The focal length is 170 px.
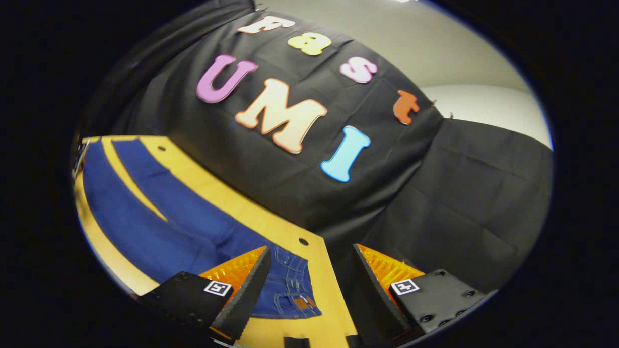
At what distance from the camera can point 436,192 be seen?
820 millimetres

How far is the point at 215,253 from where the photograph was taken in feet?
1.145

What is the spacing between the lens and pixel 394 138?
33.80 inches

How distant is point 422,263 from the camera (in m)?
0.708

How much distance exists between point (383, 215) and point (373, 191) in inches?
8.39

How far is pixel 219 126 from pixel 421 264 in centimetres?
149.6

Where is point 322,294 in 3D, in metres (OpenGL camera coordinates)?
(0.039, -0.466, -0.399)

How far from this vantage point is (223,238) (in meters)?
0.435

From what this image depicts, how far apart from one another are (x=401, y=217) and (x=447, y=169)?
502 mm

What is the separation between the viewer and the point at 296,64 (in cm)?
62.9

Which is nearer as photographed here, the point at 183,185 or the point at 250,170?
the point at 183,185

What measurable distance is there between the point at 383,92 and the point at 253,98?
718mm

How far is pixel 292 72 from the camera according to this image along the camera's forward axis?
64.0 cm

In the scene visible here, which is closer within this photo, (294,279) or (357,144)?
(294,279)

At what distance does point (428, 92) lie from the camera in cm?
141.0

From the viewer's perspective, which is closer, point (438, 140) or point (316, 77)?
point (316, 77)

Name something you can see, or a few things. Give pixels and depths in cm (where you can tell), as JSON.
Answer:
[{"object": "legs", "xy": [142, 207]}, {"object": "waist", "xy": [293, 288], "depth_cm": 37.7}]

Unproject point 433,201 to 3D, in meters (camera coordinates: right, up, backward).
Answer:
(0.819, -0.202, -0.822)
